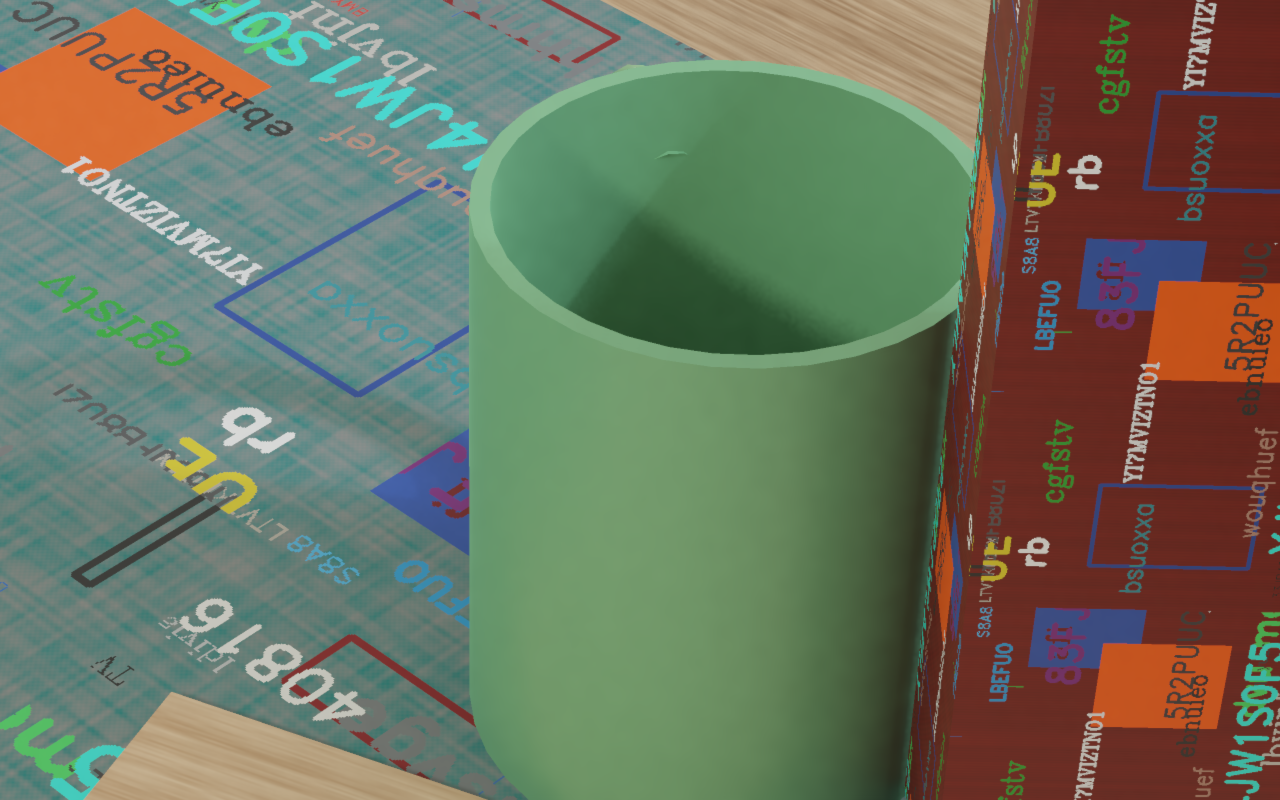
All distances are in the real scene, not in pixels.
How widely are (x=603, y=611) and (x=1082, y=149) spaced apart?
12.1 centimetres

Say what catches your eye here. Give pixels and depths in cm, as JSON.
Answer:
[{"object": "mug", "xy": [697, 486], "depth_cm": 47.6}]

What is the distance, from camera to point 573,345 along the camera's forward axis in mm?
470

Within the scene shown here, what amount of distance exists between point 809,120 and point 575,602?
3.34 inches

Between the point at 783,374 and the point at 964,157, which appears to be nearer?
the point at 783,374

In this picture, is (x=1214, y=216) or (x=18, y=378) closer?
(x=1214, y=216)

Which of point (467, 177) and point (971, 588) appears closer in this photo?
point (971, 588)

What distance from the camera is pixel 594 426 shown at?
1.562ft

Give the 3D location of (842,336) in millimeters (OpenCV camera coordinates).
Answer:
(32, -10, 545)

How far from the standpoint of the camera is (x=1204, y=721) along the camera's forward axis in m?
0.469

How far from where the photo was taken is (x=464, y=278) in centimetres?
63.8

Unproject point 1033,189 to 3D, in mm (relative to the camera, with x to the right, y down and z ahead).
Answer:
(48, -26, 414)

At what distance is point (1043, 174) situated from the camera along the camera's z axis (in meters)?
0.412

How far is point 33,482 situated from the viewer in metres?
0.588

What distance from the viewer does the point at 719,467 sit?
0.474 metres

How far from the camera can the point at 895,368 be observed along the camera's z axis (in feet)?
1.545

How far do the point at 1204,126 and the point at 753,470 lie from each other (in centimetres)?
9.4

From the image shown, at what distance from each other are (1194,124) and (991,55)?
0.041 meters
